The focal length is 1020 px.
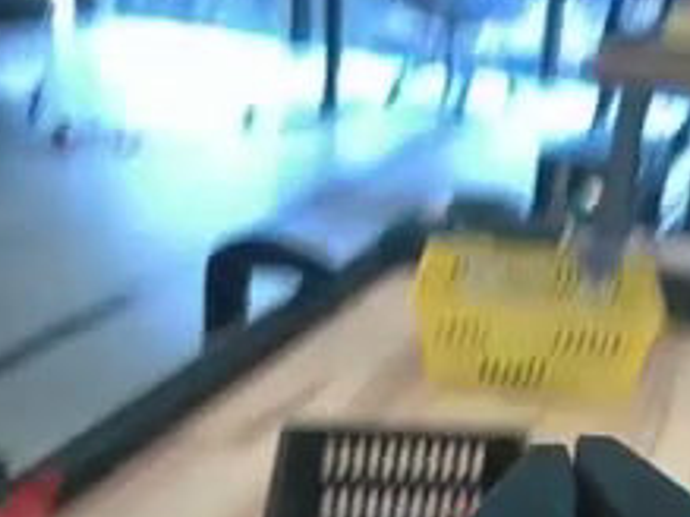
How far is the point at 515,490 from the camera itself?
0.290ft

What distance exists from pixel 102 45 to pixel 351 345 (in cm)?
516.0

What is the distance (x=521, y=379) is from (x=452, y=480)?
0.534ft

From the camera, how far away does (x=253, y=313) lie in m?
0.760

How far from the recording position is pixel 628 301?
24.83 inches

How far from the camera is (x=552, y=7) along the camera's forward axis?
4.538 metres

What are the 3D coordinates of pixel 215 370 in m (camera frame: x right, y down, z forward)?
(-0.074, 0.067, 0.621)

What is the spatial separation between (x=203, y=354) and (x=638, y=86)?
1419 millimetres

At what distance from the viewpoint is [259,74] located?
5251 millimetres

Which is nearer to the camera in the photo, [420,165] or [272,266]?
[272,266]

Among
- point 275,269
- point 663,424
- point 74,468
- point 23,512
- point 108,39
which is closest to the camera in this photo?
point 23,512

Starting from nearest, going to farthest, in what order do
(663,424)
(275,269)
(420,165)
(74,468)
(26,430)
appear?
(74,468) → (663,424) → (275,269) → (26,430) → (420,165)

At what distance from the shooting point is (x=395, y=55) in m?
4.965

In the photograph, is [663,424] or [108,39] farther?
[108,39]

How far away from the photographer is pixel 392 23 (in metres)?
4.925

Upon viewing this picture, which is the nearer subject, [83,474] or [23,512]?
[23,512]

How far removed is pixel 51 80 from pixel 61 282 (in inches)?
88.25

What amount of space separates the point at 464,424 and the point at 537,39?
4265mm

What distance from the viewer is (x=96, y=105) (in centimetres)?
474.2

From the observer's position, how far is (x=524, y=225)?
61.4 cm

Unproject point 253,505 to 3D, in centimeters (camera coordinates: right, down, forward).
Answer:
(-4.3, 12.1, 50.5)

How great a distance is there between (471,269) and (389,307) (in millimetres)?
141

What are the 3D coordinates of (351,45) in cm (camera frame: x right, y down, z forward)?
(5.1, -102.9, 505.1)
